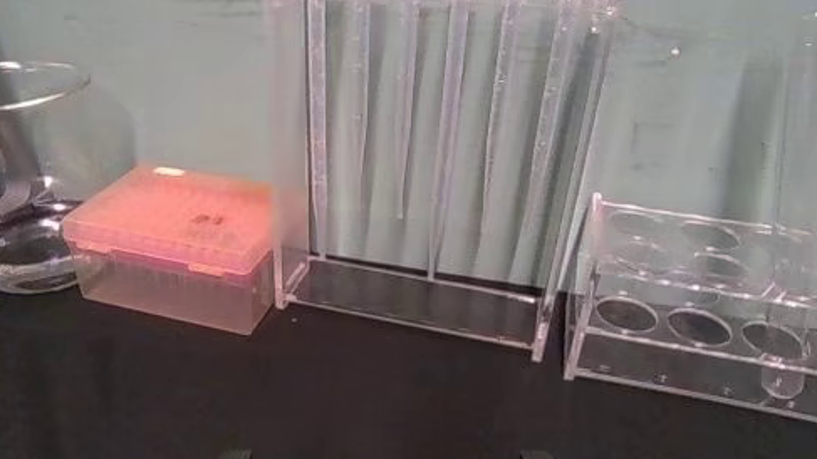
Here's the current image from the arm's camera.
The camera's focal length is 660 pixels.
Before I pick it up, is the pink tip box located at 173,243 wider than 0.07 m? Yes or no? yes
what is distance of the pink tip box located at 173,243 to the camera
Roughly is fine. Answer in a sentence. Along the camera's viewing axis, the pink tip box located at 173,243 is 0.35 m out.
